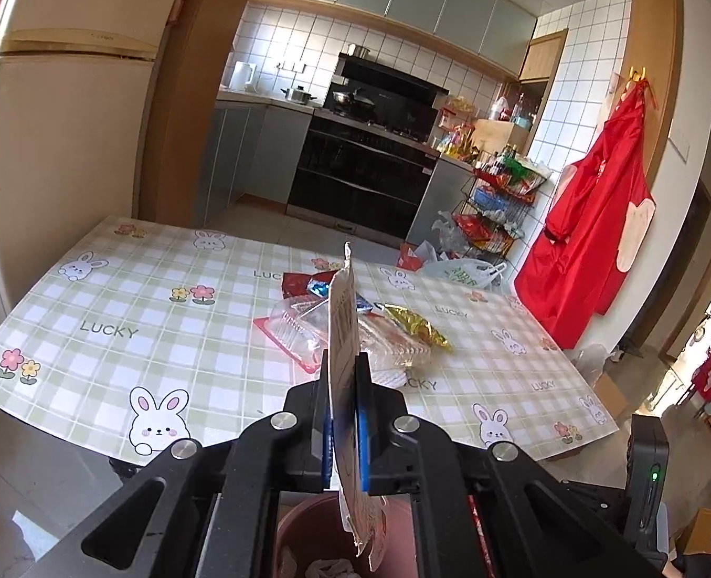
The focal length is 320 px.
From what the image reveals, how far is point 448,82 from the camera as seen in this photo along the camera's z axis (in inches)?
88.68

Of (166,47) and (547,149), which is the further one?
(547,149)

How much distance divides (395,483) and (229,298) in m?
0.510

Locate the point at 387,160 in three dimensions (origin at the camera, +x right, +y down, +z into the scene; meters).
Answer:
(0.227, -0.882, 2.107)

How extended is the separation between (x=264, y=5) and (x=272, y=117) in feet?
4.088

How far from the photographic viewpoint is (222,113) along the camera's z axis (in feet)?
3.975

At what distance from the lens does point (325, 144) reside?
2.039 meters

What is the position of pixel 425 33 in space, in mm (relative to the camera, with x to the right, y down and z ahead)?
(539, -1868, 1788)

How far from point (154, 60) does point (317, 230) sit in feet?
5.668

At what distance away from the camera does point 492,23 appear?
1.696 meters

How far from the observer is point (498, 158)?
1.665 metres

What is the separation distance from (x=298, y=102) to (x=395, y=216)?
47.23 inches

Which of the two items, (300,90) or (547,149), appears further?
(300,90)

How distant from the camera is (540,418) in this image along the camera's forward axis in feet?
1.667

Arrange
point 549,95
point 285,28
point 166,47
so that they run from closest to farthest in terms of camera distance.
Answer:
point 166,47
point 549,95
point 285,28

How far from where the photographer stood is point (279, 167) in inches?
83.08

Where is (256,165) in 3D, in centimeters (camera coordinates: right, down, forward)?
(-69.8, -87.3, 208.9)

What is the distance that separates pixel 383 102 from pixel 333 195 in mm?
895

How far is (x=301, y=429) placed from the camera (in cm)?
7.9

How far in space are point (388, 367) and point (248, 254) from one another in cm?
41.7

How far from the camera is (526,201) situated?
1.607m

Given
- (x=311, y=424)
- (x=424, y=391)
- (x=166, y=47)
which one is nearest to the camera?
(x=311, y=424)

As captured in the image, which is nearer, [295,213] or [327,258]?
[327,258]
